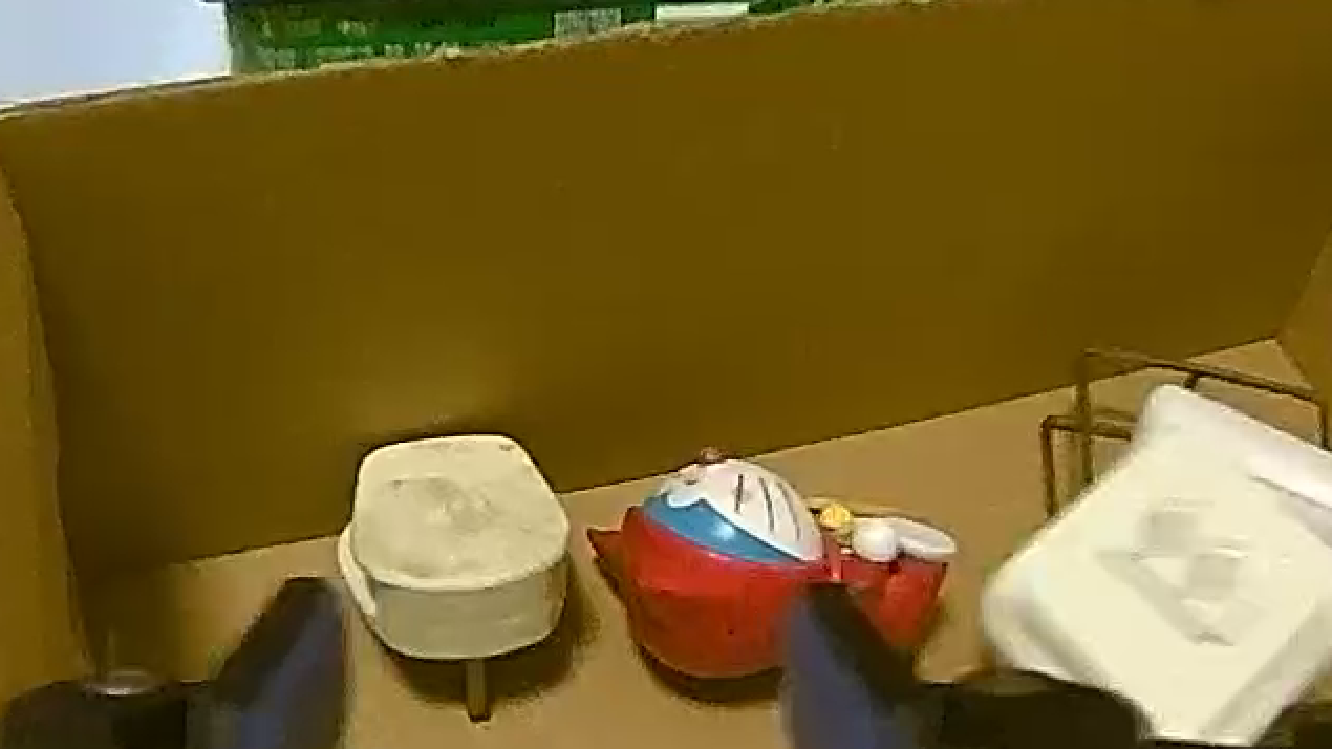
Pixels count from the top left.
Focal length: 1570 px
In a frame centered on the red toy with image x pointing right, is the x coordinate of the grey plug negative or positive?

negative

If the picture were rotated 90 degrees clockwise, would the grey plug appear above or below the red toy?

above

